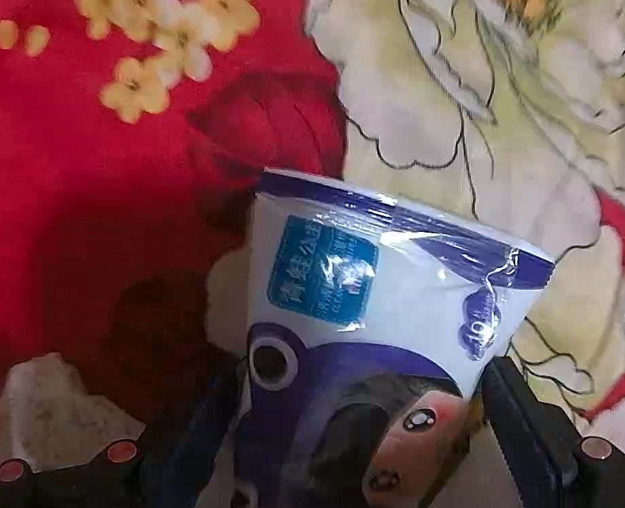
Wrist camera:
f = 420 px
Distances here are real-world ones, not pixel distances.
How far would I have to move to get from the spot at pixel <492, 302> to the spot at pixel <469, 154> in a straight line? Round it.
Around 4 centimetres.
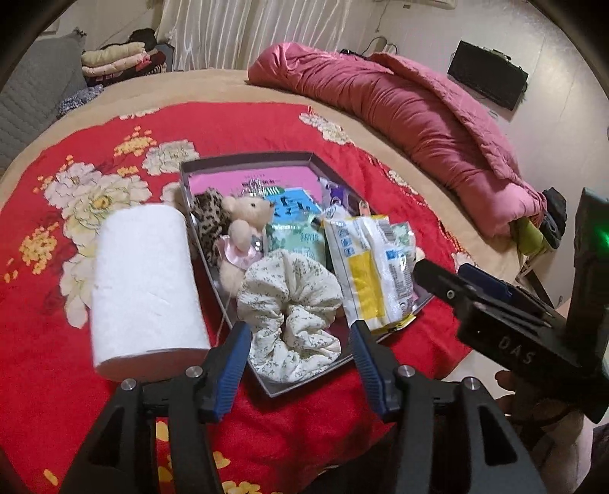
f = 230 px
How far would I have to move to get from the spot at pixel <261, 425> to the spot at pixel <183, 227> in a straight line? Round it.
Around 17 centimetres.
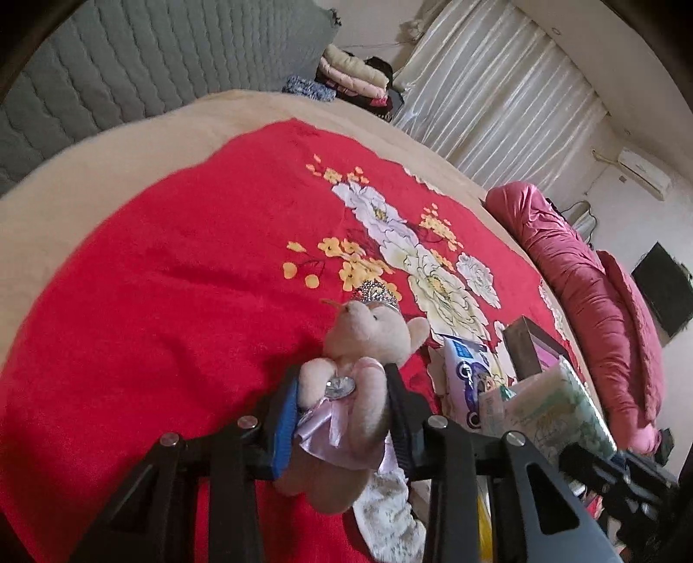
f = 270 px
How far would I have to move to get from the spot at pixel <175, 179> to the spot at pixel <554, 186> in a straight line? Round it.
Around 374 centimetres.
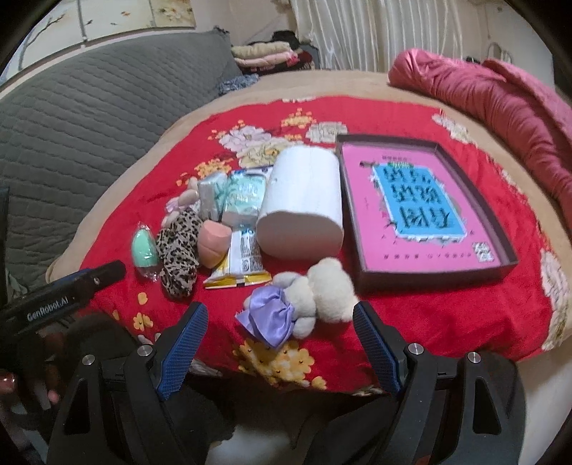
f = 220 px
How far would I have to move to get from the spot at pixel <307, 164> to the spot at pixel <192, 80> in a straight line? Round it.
Around 121 centimetres.
